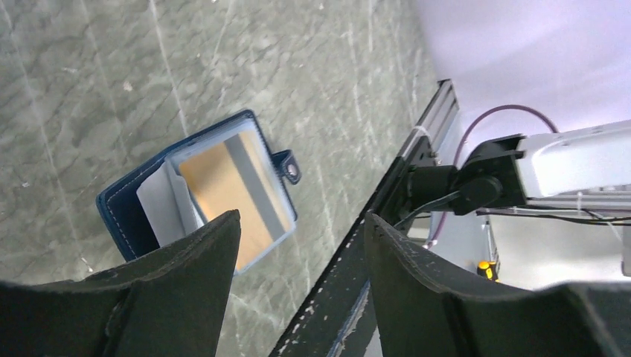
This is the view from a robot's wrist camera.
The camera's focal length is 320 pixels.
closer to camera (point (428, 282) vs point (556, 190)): point (428, 282)
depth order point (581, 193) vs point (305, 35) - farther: point (581, 193)
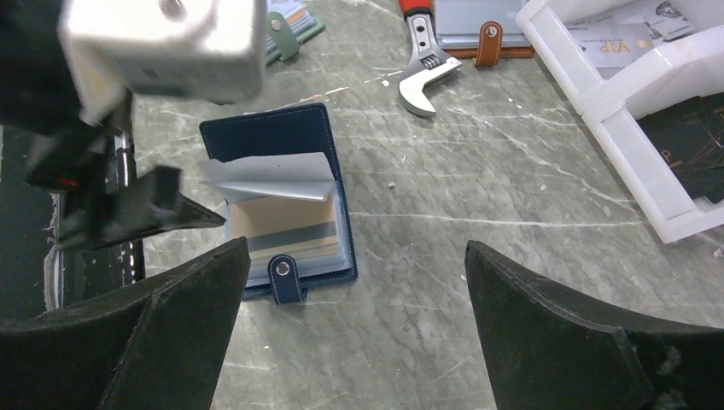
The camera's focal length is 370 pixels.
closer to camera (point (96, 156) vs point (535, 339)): point (535, 339)
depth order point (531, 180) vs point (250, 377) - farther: point (531, 180)
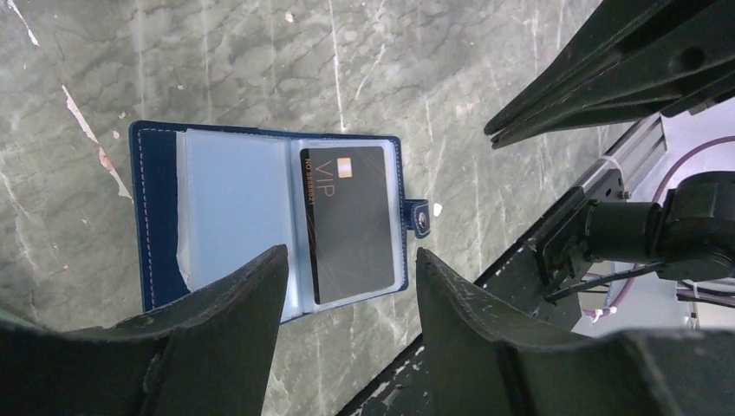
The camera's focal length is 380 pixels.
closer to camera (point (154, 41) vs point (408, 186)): point (154, 41)
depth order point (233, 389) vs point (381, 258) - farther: point (381, 258)
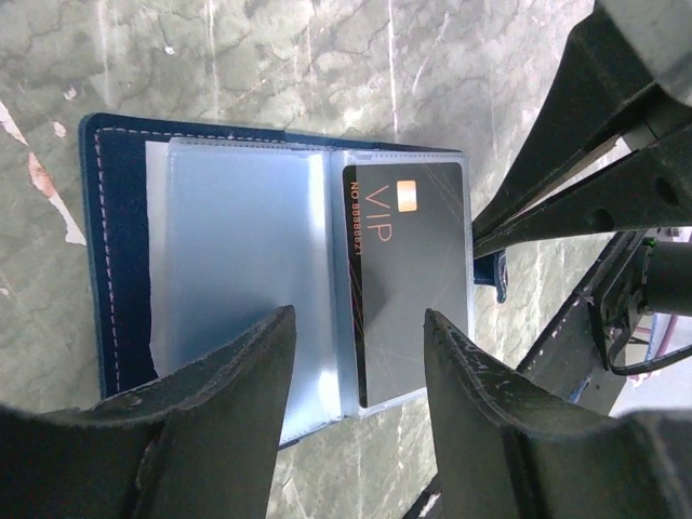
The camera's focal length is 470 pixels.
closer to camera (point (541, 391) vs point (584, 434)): point (584, 434)
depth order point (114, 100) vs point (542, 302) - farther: point (542, 302)
